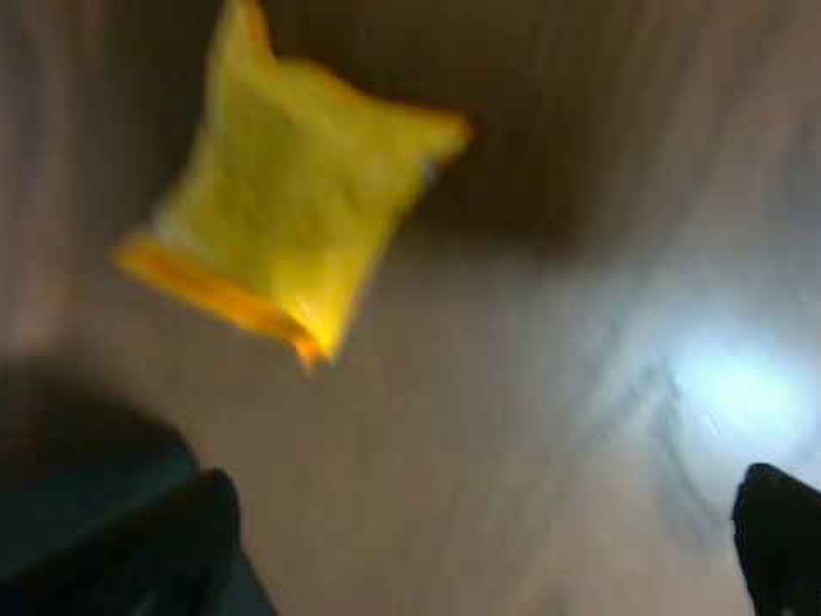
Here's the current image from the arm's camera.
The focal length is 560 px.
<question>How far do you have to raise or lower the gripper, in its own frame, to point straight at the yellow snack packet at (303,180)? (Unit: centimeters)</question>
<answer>4.4 up</answer>
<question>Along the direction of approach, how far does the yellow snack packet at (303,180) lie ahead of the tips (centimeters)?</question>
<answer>5.6</answer>
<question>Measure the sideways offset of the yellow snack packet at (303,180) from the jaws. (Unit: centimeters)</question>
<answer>4.1 to the left</answer>
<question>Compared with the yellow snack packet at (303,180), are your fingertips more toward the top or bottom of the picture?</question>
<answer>bottom</answer>
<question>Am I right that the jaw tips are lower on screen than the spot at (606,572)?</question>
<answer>no</answer>
